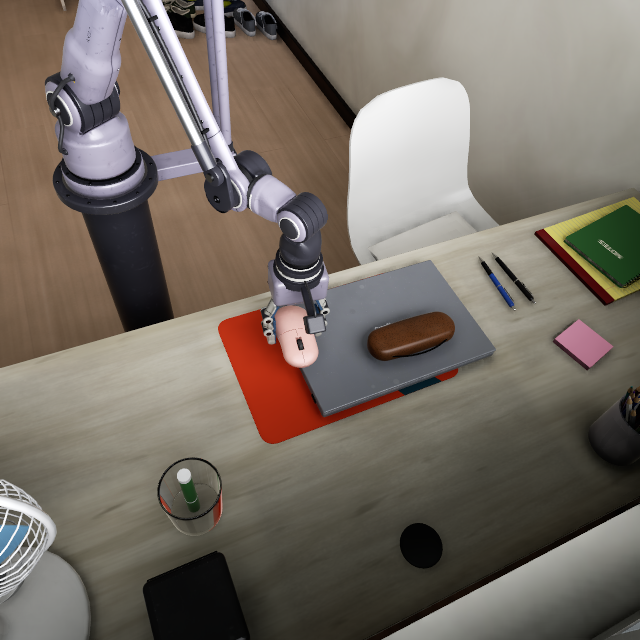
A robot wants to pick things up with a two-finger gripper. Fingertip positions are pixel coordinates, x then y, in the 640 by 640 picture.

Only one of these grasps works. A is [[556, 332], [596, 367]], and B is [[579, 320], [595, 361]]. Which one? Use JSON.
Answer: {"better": "A", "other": "finger_hits_object"}

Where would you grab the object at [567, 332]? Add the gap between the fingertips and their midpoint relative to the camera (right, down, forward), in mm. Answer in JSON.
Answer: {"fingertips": [[567, 323], [605, 359]], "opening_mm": 90, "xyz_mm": [485, 39, 990]}

